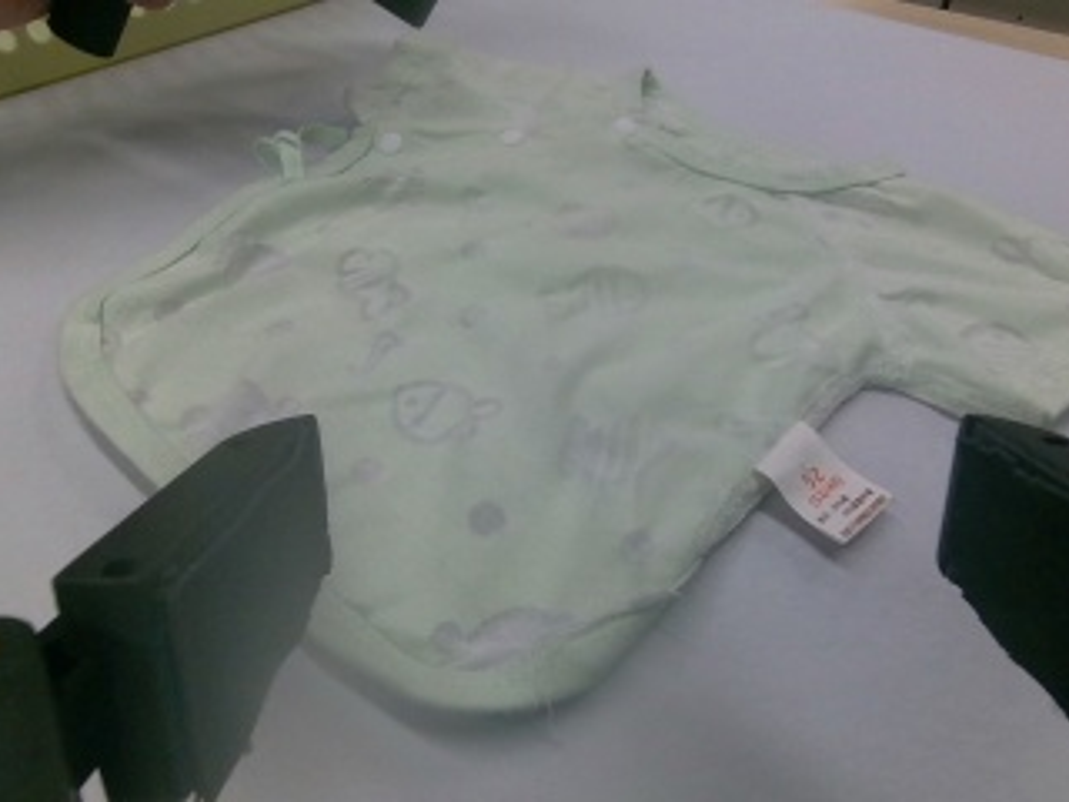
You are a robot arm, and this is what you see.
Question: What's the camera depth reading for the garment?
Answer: 221 millimetres

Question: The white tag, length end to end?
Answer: 26 millimetres

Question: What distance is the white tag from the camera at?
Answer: 165 millimetres

